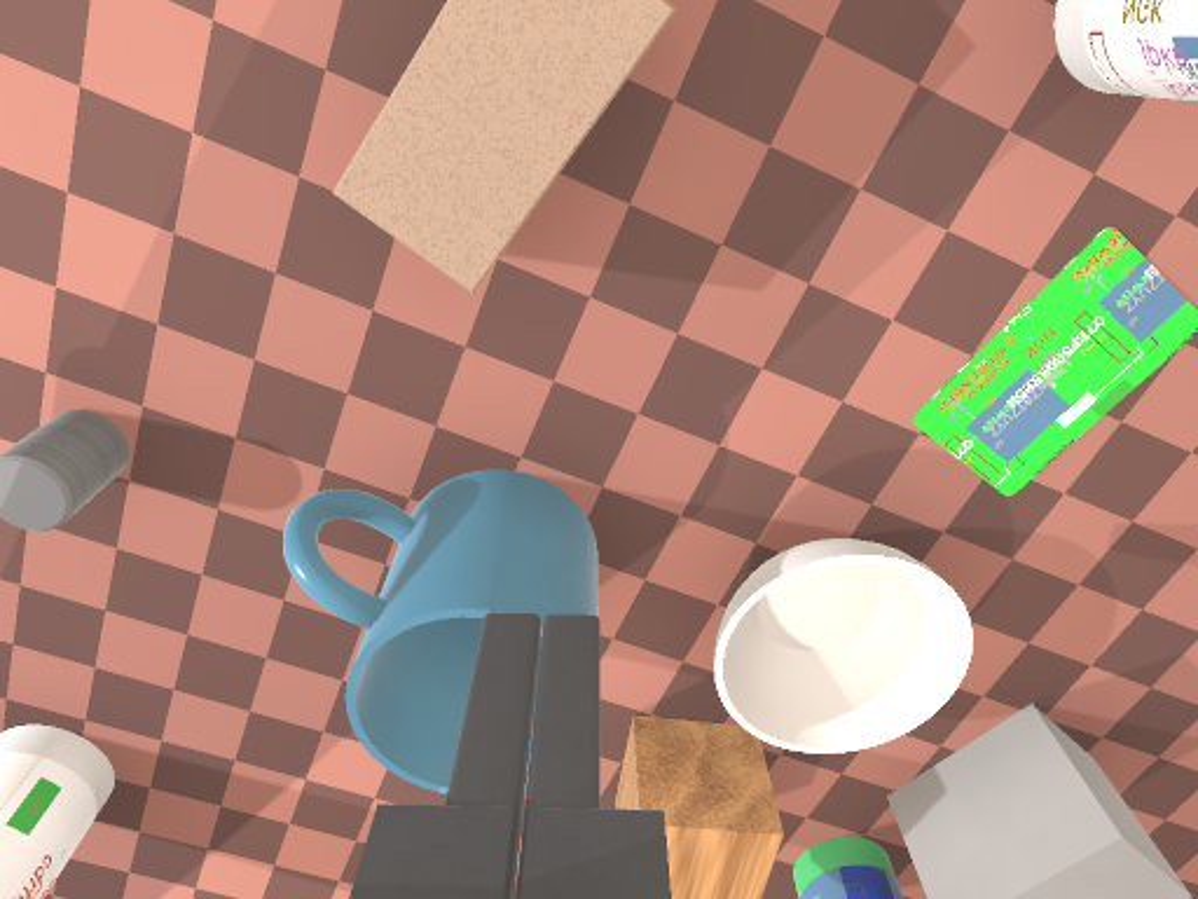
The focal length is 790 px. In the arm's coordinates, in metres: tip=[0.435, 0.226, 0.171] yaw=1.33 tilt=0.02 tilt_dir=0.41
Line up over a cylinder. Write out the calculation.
Cylinder: pixel (59, 469)
Going straight down, the gripper lands at: (557, 433)
Gap right in the picture ~ -0.155 m
Gap up in the picture ~ -0.001 m
Picture right, in the arm's axes = (cos(yaw), sin(yaw)) = (cos(1.33), sin(1.33)) = (0.238, 0.971)
Picture up, in the arm's axes = (-sin(yaw), cos(yaw)) = (-0.971, 0.238)
Move = gap right * picture right + gap up * picture up = -0.155 * (0.238, 0.971) + (-0.001) * (-0.971, 0.238) = (-0.036, -0.151) m
Target = tip + move = (0.435, 0.226) + (-0.036, -0.151) = (0.399, 0.075) m
Length of the move = sqrt((-0.036)**2 + (-0.151)**2) = 0.155 m
Lined up before moving (within 0.02 m)? 0.155 >= 0.02, so no
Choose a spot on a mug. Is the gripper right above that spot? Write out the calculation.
Mug: pixel (436, 574)
Going straight down, the gripper lands at: (557, 433)
Gap right in the picture ~ -0.034 m
Gap up in the picture ~ -0.018 m
Picture right, in the arm's axes = (cos(yaw), sin(yaw)) = (cos(1.33), sin(1.33)) = (0.238, 0.971)
Picture up, in the arm's axes = (-sin(yaw), cos(yaw)) = (-0.971, 0.238)
Move = gap right * picture right + gap up * picture up = -0.034 * (0.238, 0.971) + (-0.018) * (-0.971, 0.238) = (0.009, -0.037) m
Target = tip + move = (0.435, 0.226) + (0.009, -0.037) = (0.444, 0.189) m
Length of the move = sqrt(0.009**2 + (-0.037)**2) = 0.038 m
Lined up (within 0.02 m)? 0.038 >= 0.02, so no
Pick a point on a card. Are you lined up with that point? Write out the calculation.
Card: pixel (1061, 364)
Going straight down, the gripper lands at: (557, 433)
Gap right in the picture ~ 0.173 m
Gap up in the picture ~ 0.032 m
Picture right, in the arm's axes = (cos(yaw), sin(yaw)) = (cos(1.33), sin(1.33)) = (0.238, 0.971)
Picture up, in the arm's axes = (-sin(yaw), cos(yaw)) = (-0.971, 0.238)
Move = gap right * picture right + gap up * picture up = 0.173 * (0.238, 0.971) + 0.032 * (-0.971, 0.238) = (0.010, 0.176) m
Target = tip + move = (0.435, 0.226) + (0.010, 0.176) = (0.445, 0.402) m
Length of the move = sqrt(0.010**2 + 0.176**2) = 0.176 m
Lined up (within 0.02 m)? 0.176 >= 0.02, so no
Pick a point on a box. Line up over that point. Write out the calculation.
Box: pixel (492, 120)
Going straight down, the gripper lands at: (557, 433)
Gap right in the picture ~ -0.015 m
Gap up in the picture ~ 0.107 m
Picture right, in the arm's axes = (cos(yaw), sin(yaw)) = (cos(1.33), sin(1.33)) = (0.238, 0.971)
Picture up, in the arm's axes = (-sin(yaw), cos(yaw)) = (-0.971, 0.238)
Move = gap right * picture right + gap up * picture up = -0.015 * (0.238, 0.971) + 0.107 * (-0.971, 0.238) = (-0.107, 0.011) m
Target = tip + move = (0.435, 0.226) + (-0.107, 0.011) = (0.328, 0.237) m
Length of the move = sqrt((-0.107)**2 + 0.011**2) = 0.108 m
Lined up before moving (within 0.02 m)? 0.108 >= 0.02, so no
